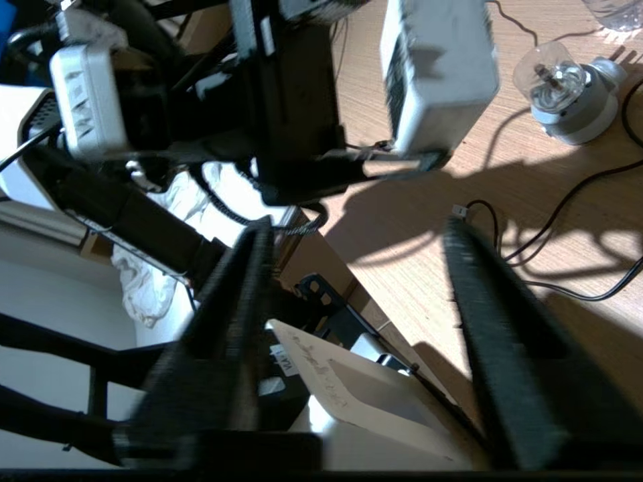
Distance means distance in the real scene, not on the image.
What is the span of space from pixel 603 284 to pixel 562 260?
40 millimetres

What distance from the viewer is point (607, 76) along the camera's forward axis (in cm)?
36.0

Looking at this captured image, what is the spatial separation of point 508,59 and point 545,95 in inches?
6.13

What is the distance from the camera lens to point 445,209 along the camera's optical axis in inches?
19.91

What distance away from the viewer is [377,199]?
63.2 cm

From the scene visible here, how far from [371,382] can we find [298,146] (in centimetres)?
29.6

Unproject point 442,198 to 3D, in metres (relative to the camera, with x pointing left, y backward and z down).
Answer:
(-0.144, -0.516, -0.051)

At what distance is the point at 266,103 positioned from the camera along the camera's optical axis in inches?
8.54

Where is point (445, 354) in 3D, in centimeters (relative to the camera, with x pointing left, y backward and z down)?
(-12.6, -43.7, 11.5)

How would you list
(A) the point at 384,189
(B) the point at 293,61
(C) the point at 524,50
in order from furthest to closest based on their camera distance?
(A) the point at 384,189
(C) the point at 524,50
(B) the point at 293,61

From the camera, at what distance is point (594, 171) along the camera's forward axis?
1.207 ft

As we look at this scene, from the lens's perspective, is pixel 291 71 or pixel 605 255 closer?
pixel 291 71

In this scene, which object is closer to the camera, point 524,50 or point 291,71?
point 291,71

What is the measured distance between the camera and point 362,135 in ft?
2.466

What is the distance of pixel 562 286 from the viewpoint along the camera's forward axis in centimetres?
35.7

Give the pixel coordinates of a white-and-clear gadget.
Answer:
(564,94)

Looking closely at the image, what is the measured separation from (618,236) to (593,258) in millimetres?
25

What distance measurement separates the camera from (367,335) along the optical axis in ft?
2.131
